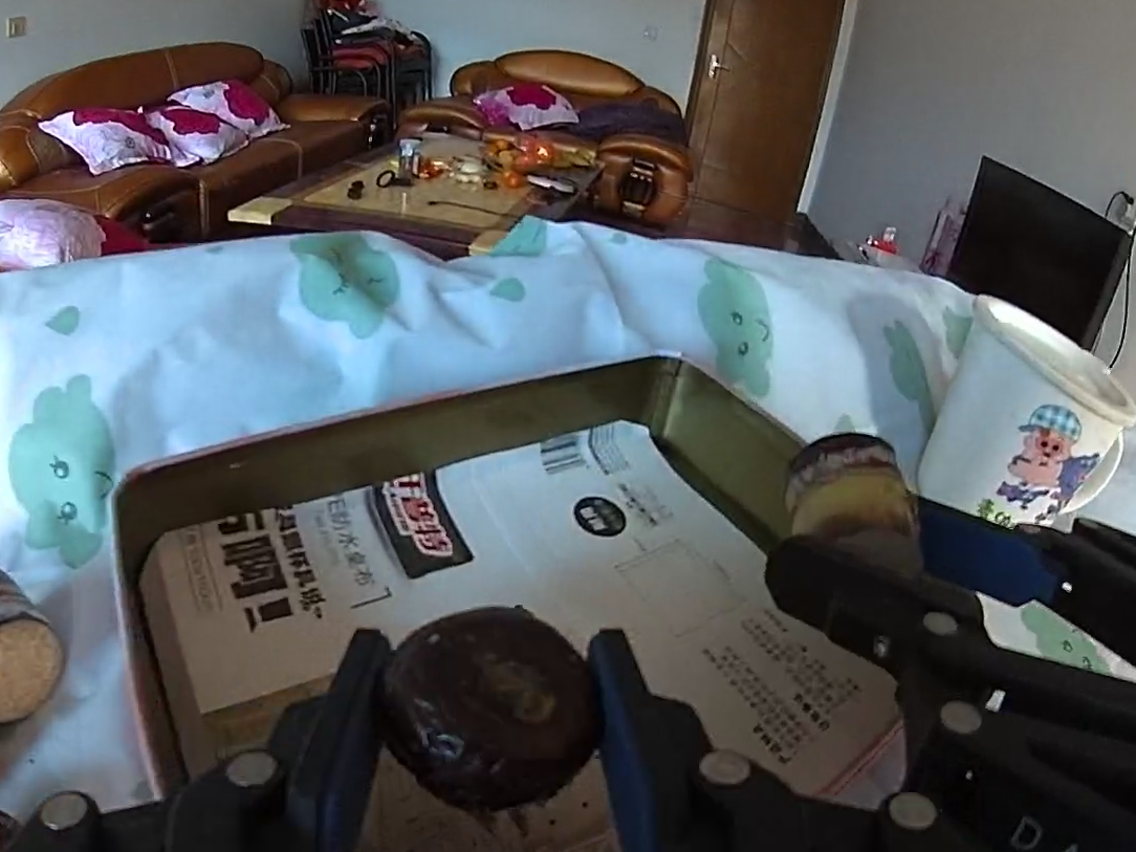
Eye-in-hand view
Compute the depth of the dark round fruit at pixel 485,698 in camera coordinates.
Depth: 9.4 cm.

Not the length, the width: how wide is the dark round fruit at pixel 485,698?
Around 3.4 cm across.

